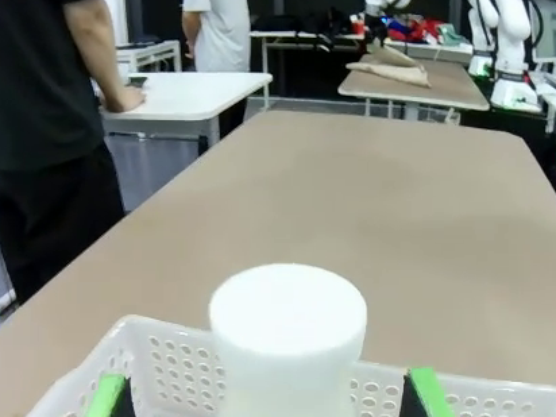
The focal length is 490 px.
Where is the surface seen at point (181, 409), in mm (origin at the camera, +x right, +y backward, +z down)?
(-68, -317, 140)

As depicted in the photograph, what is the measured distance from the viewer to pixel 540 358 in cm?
36.9

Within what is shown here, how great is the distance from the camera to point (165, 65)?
14.500 feet

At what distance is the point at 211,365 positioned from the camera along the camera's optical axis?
295mm

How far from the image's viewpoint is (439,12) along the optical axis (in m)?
4.280

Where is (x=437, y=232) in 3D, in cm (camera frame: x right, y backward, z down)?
(19.6, -57.6, 2.8)

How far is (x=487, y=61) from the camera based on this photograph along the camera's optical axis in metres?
2.406

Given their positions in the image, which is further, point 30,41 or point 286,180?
point 30,41

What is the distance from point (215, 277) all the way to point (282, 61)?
183.89 inches

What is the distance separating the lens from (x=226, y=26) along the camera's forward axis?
8.198 ft

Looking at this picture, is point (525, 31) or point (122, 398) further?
point (525, 31)

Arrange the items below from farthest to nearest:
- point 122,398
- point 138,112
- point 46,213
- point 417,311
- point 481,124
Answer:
point 481,124 > point 138,112 > point 46,213 > point 417,311 > point 122,398

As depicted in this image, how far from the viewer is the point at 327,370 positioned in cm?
12.7

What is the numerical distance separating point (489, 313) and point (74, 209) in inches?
36.04

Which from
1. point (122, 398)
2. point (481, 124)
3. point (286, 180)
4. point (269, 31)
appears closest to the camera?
point (122, 398)

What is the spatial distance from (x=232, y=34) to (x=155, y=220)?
2.161 m

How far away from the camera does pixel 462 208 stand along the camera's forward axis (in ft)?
2.095

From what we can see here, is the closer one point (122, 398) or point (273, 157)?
point (122, 398)

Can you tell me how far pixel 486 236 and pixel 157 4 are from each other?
5697mm

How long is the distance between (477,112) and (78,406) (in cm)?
204.8

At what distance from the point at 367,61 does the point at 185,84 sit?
1370 mm

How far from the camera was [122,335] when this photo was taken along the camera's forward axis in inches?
11.57

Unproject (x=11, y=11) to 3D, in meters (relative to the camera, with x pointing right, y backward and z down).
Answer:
(-0.515, -0.805, -0.396)
